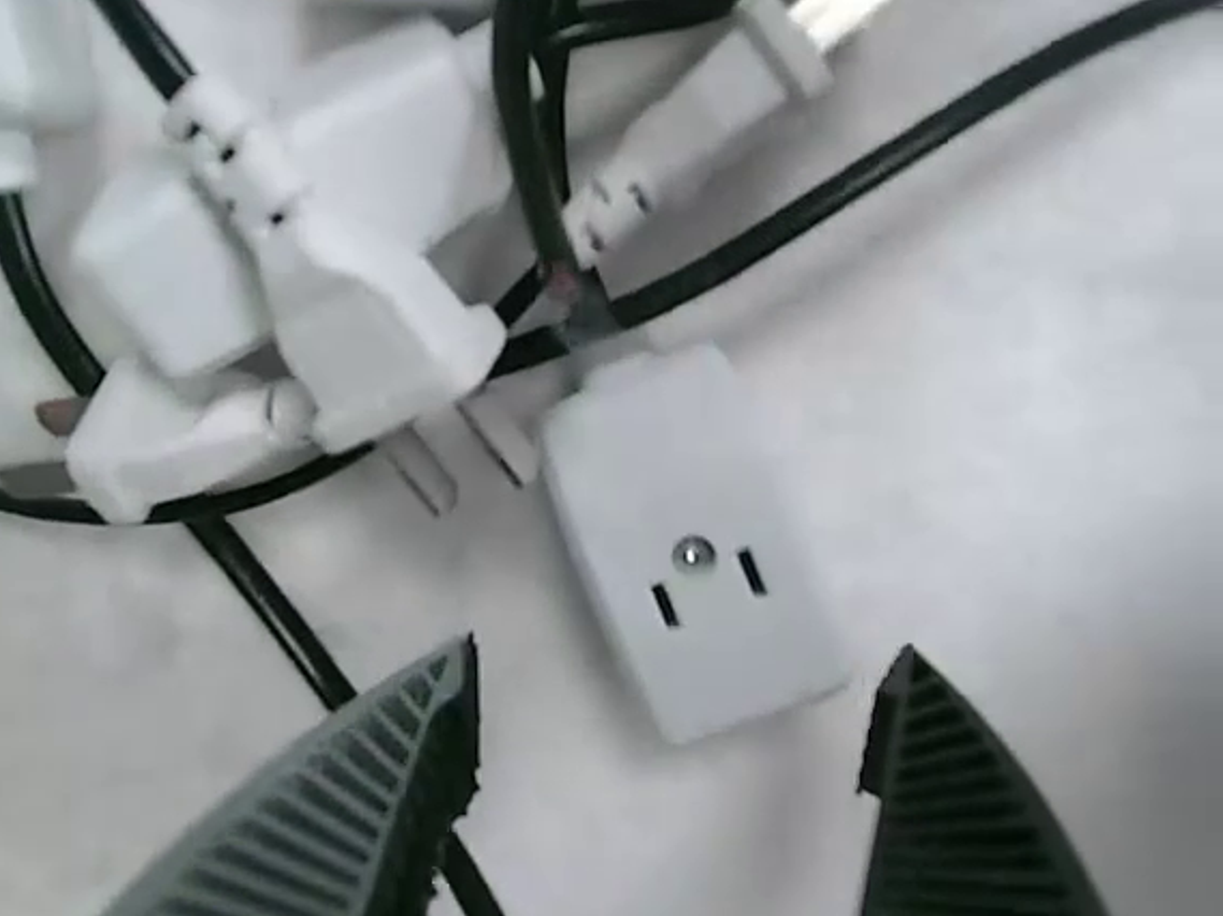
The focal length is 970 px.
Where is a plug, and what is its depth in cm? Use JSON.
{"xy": [671, 514], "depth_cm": 13.1}
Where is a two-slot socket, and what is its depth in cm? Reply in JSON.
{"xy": [695, 557], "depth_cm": 13.2}
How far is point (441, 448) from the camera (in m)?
0.146
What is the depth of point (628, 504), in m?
0.131
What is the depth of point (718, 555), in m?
0.132
